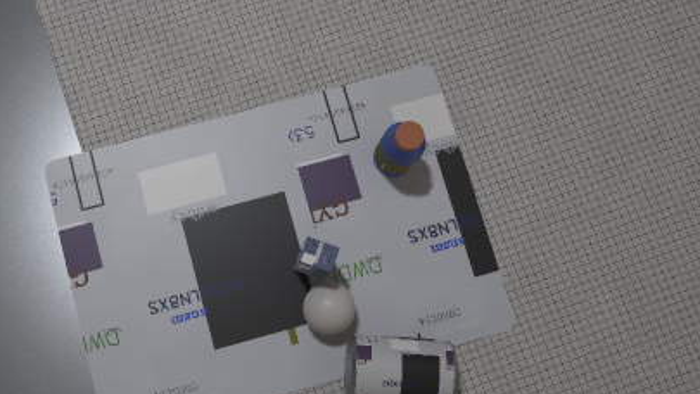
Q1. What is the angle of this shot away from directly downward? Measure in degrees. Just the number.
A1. 12

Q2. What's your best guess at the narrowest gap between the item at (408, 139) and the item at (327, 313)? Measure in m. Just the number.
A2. 0.140

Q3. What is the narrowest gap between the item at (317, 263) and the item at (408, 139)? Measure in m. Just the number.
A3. 0.114

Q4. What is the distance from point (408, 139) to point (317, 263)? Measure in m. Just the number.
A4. 0.160

